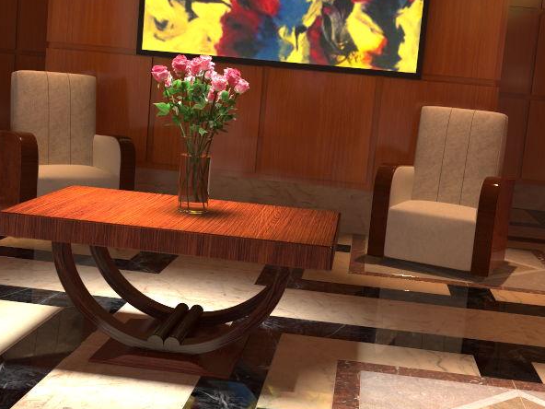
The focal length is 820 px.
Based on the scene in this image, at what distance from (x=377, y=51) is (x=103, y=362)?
3.31 m

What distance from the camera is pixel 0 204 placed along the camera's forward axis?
16.9 feet

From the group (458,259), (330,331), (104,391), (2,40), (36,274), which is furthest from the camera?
(2,40)

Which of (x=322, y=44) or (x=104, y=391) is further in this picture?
(x=322, y=44)

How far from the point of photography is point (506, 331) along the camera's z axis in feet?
12.4

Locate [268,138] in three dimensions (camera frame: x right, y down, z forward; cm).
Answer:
(-3, -47, 578)

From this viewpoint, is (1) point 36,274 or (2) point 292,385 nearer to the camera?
(2) point 292,385

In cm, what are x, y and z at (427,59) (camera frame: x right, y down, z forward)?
(107, -100, 556)

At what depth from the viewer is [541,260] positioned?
5462mm

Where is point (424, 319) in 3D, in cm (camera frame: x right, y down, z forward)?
(72, 54, 386)

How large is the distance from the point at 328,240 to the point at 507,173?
17.6 feet

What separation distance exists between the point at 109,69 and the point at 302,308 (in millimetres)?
2777

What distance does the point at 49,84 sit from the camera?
5.29 meters

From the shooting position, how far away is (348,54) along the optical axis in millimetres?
5558

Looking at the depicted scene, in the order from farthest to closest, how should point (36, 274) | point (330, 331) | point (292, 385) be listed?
point (36, 274) → point (330, 331) → point (292, 385)

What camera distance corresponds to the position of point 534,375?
10.6 feet

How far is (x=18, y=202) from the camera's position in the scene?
15.9 ft

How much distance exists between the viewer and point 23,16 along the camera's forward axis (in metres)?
8.09

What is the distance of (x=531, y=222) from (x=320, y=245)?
4796 mm

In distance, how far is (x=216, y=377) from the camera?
293 centimetres

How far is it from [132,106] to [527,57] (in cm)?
387

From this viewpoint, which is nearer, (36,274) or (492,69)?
(36,274)

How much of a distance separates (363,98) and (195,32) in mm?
1254
